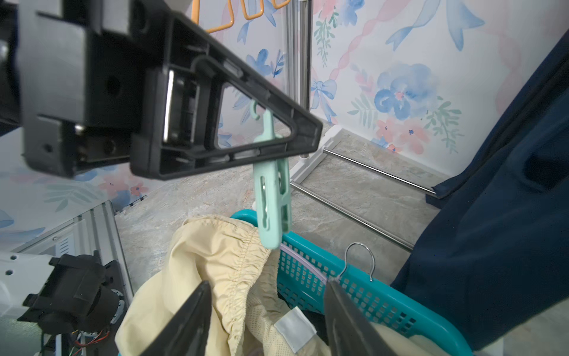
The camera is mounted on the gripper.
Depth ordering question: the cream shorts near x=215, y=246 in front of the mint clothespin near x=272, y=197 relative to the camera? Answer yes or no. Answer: no
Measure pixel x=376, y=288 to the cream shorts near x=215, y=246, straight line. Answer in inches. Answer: 9.2 inches
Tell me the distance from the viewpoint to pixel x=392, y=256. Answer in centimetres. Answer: 39.7 centimetres
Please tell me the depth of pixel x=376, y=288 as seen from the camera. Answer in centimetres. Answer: 27.3 centimetres
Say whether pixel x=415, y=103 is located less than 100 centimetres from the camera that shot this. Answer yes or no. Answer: yes
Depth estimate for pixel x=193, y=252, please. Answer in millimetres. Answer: 278 millimetres
